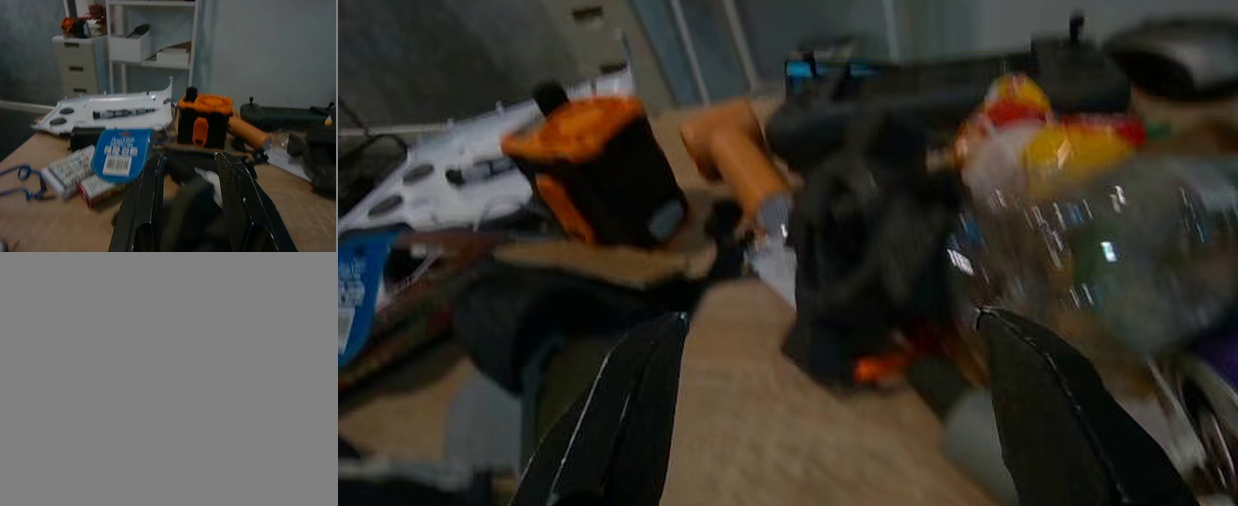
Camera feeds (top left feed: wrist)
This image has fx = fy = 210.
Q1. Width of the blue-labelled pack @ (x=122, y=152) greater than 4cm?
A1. yep

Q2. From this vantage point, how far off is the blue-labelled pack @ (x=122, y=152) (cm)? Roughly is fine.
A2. ~27cm

